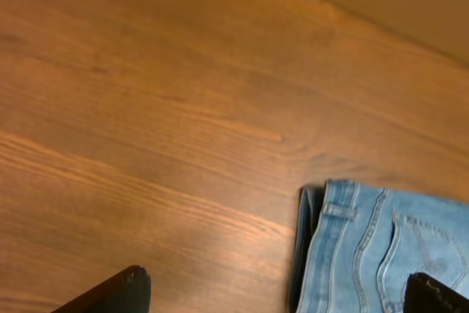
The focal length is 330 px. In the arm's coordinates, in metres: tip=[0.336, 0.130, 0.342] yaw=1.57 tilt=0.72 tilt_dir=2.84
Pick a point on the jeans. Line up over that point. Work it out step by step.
Jeans: pixel (378, 234)
Where the gripper would land: (210, 252)
Offset right in the picture ≈ 0.229 m
Offset up in the picture ≈ 0.026 m
Picture right, in the arm's axes = (cos(yaw), sin(yaw)) = (cos(1.57), sin(1.57)) = (0.001, 1.000)
Picture up, in the arm's axes = (-sin(yaw), cos(yaw)) = (-1.000, 0.001)
Move = offset right × picture right + offset up × picture up = 0.229 × (0.001, 1.000) + 0.026 × (-1.000, 0.001) = (-0.026, 0.229) m
Goal = tip + move = (0.336, 0.130) + (-0.026, 0.229) = (0.310, 0.359) m
Length of the move = √((-0.026)² + 0.229²) = 0.230 m
Already lined up (within 0.02 m)? 0.230 ≥ 0.02, so no
